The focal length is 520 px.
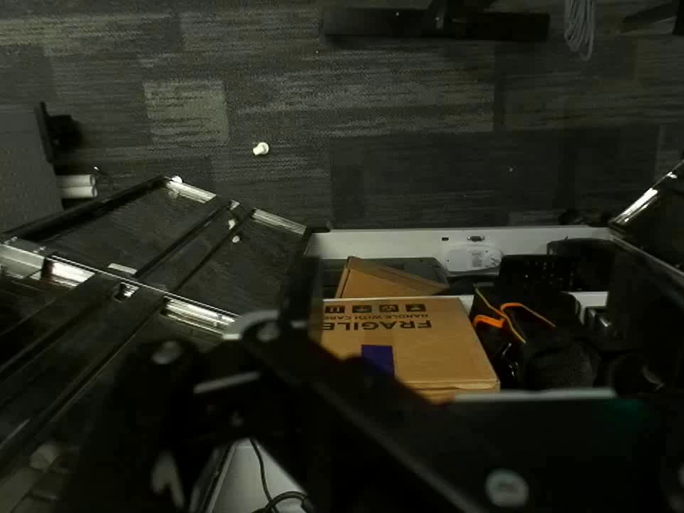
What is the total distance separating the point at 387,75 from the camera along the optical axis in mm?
1588

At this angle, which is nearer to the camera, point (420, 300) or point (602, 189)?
point (420, 300)

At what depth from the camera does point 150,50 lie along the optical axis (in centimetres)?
164.0

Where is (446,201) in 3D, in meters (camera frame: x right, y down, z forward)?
(0.339, -0.179, 1.669)

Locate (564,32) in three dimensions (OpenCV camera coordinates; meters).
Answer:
(0.664, -0.669, 1.510)

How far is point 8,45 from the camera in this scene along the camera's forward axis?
5.485ft

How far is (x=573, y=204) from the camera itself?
164.5 cm

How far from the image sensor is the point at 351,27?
151.5 cm

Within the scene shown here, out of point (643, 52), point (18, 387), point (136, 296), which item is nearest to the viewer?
point (18, 387)

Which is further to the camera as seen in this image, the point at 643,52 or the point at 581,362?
the point at 643,52

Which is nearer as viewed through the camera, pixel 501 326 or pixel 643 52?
pixel 501 326

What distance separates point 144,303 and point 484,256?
918mm

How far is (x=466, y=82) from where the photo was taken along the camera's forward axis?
5.152 ft

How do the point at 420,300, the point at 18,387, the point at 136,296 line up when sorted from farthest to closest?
the point at 420,300 > the point at 136,296 > the point at 18,387

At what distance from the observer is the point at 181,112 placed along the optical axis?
1678 mm

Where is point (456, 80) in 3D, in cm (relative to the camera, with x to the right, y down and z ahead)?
(34.9, -53.8, 157.2)

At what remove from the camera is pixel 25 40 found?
1.67m

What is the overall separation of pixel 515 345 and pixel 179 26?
4.499ft

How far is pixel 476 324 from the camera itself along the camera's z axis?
36.63 inches

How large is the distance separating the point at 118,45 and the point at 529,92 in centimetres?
125.3

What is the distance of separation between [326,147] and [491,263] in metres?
0.64

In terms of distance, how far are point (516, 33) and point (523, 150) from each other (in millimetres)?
344

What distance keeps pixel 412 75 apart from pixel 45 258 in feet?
3.82
